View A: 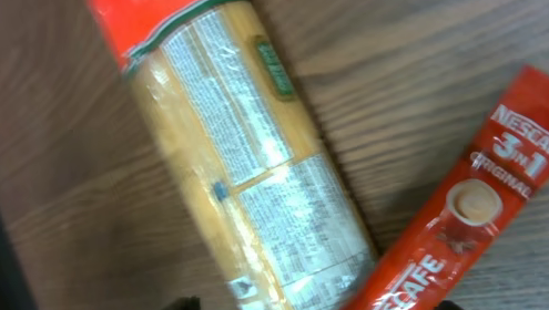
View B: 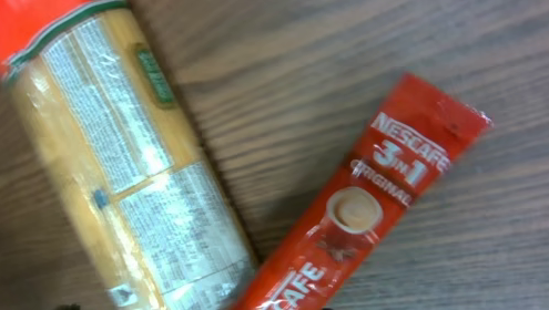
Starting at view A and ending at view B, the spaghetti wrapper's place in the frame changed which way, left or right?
Left.
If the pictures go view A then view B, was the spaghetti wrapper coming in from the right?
Yes.
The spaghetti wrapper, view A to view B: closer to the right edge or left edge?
Left edge.
